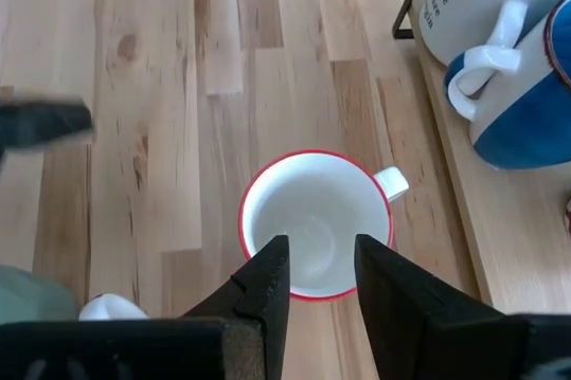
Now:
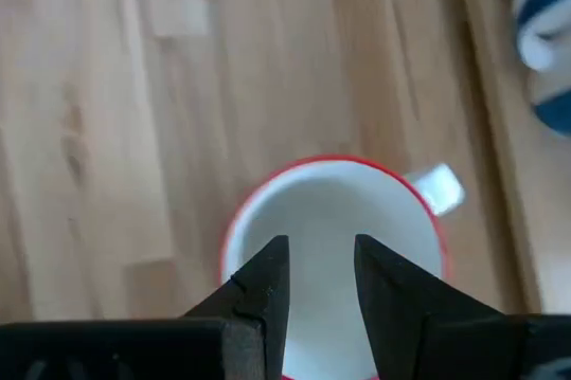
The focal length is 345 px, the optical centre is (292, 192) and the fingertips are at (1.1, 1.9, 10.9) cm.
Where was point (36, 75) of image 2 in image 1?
[122, 115]
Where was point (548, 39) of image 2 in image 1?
[472, 99]
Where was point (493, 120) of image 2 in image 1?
[447, 155]
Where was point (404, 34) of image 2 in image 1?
[384, 100]
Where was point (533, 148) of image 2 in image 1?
[477, 177]
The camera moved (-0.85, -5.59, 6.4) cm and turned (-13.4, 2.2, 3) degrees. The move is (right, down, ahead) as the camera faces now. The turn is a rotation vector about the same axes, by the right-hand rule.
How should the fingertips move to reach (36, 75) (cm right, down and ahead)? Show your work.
Same point in image 1: (122, 115)
Lens distortion: small
Corrected for the turn = (122, 115) rotated by (13.4, -2.2, -3) degrees = (84, 32)
Parallax in x = 84 - 36 = 48 px
Pixels from centre = 84 - 292 = -208 px
Depth = (focal length * move right - pixels from centre * move ahead) / parallax = (345 * (-0.85) - (-208) * 6.4) / 48 = (-293.25 - (-1331.2)) / 48 = 1037.95 / 48 = 21.6 cm
Right of the camera: about -16.3 cm
Down from the camera: about -7.5 cm
From the fingertips = (right, down, depth) - fingertips = (-16.3, -7.5, 21.6) - (1.1, 1.9, 10.9) = (-17.4, -9.4, 10.7) cm
If I closed now, would that point be between the fingertips? no
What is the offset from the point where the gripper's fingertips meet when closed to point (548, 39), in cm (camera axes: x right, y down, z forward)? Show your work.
Same point in image 1: (472, 99)
Lens distortion: small
Corrected for the turn = (472, 99) rotated by (13.4, -2.2, -3) degrees = (465, -2)
Parallax in x = 465 - 548 = -83 px
Pixels from centre = 465 - 292 = 173 px
Depth = (focal length * move right - pixels from centre * move ahead) / parallax = (345 * (-0.85) - 173 * 6.4) / (-83) = (-293.25 - 1107.2) / (-83) = -1400.45 / (-83) = 16.9 cm
Right of the camera: about 12.7 cm
Down from the camera: about -7.6 cm
From the fingertips = (right, down, depth) - fingertips = (12.7, -7.6, 16.9) - (1.1, 1.9, 10.9) = (11.6, -9.5, 6.0) cm
If I closed now, would that point be between the fingertips? no
